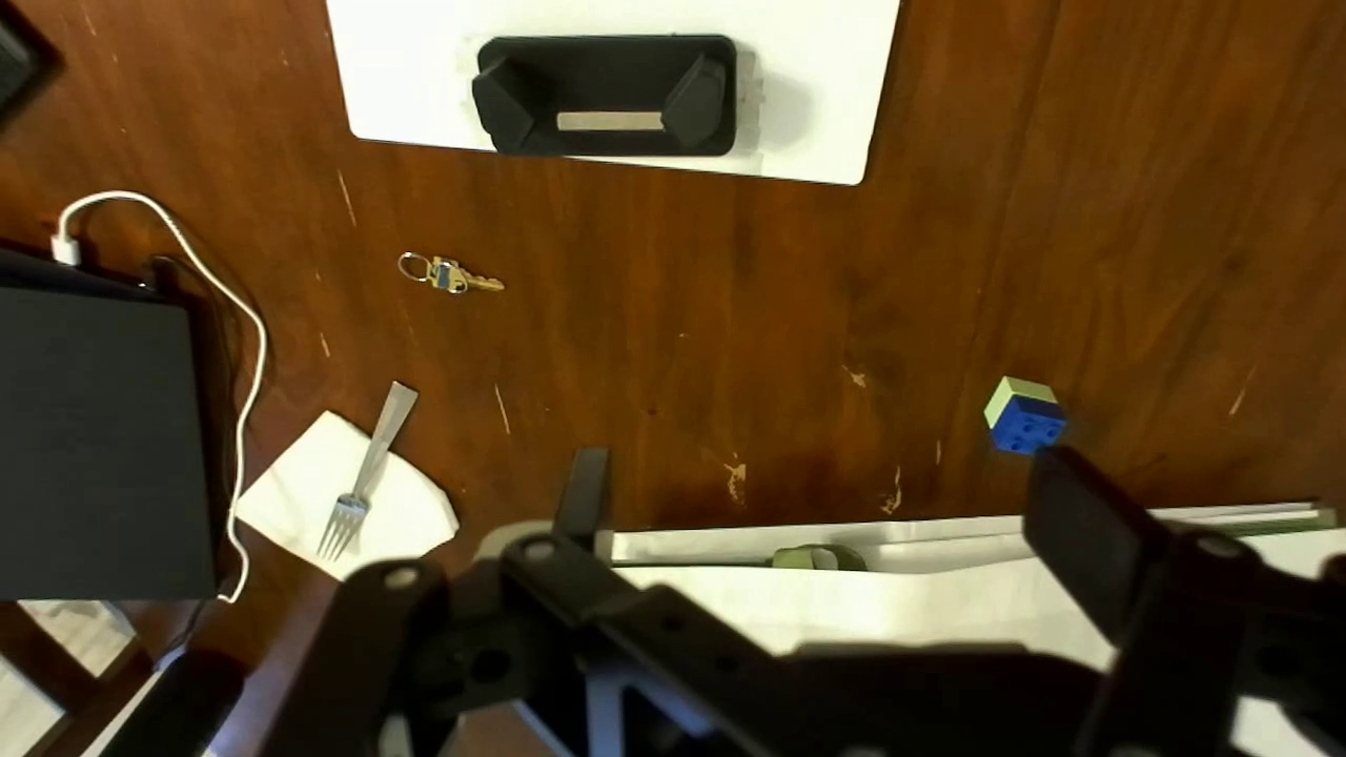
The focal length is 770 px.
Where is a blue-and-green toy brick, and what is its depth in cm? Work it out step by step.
Pixel: (1025, 418)
Endpoints: (985, 410), (1066, 426)
Apparent size = sqrt((1066 - 985)^2 + (426 - 410)^2) = 83 px
Actual size: about 5.2 cm
Depth = focal length * actual size / apparent size = 770 * 5.2 / 83 = 48.2 cm
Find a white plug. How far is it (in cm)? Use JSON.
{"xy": [65, 250], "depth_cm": 51.3}
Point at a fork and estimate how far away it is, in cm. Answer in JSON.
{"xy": [369, 474], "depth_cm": 62.5}
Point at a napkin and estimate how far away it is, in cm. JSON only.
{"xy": [415, 514], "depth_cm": 64.6}
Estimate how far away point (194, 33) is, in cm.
43.4
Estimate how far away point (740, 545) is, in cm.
62.3
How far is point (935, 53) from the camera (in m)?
0.404
